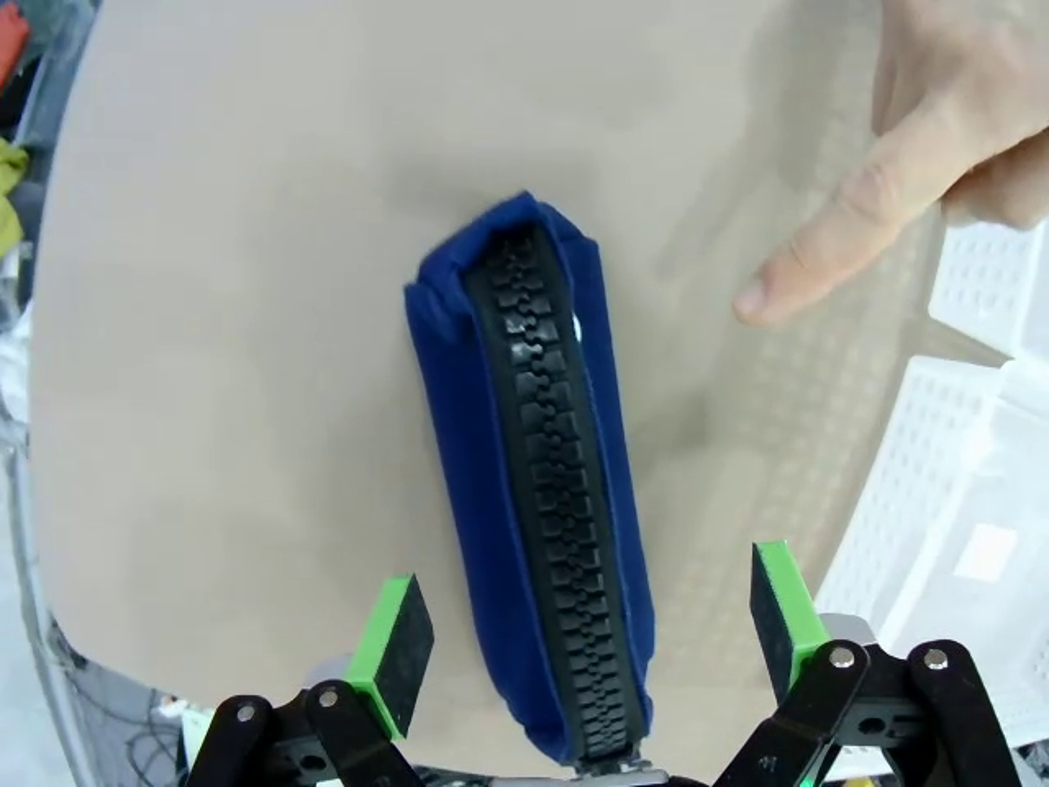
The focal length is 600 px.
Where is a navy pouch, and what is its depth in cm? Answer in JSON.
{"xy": [508, 310], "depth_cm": 15.4}
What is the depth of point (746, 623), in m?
0.286
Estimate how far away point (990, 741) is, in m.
0.056
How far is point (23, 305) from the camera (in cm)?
100.4
